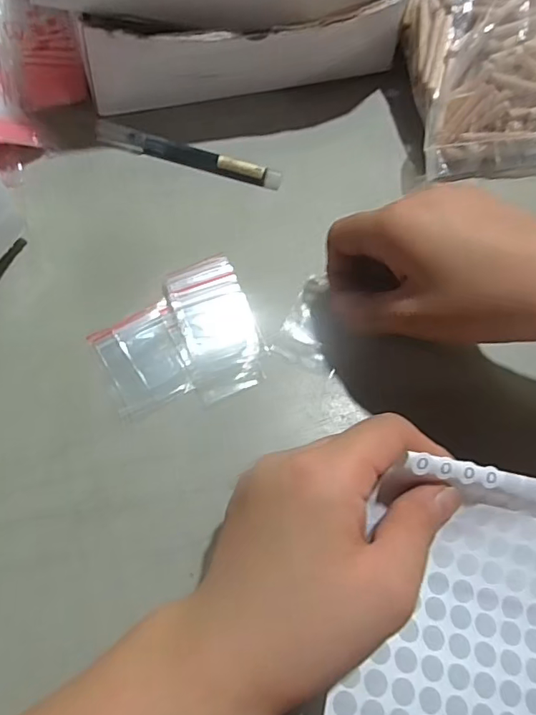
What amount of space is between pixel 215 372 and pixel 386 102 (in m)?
0.260

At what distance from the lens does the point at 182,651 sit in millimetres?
173

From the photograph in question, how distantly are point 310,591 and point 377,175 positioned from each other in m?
0.292

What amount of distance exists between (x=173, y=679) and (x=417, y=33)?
0.414 m

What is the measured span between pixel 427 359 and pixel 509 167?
157 millimetres

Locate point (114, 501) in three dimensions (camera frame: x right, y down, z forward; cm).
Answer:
(-8.2, 7.6, 24.9)

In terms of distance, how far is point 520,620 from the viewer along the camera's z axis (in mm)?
234

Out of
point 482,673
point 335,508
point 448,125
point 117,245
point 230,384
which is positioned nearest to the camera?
point 335,508

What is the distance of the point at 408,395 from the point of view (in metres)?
0.322

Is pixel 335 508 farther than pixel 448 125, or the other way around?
pixel 448 125

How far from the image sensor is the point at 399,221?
0.238 metres

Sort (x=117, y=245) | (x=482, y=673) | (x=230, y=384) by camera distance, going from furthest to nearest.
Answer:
(x=117, y=245)
(x=230, y=384)
(x=482, y=673)

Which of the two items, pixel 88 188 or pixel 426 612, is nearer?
pixel 426 612

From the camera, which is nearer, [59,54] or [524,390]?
[524,390]

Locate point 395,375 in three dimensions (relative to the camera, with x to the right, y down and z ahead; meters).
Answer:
(0.077, 0.012, 0.316)

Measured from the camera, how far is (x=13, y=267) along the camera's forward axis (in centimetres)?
30.2

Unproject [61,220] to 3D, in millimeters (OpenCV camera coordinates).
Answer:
(-140, -92, 322)

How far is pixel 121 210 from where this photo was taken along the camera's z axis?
1.078 feet

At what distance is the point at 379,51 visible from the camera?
1.262 ft

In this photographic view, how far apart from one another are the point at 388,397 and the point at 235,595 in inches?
7.12

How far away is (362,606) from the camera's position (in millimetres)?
170

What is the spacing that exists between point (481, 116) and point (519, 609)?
0.296m

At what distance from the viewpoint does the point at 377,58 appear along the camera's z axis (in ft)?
1.275
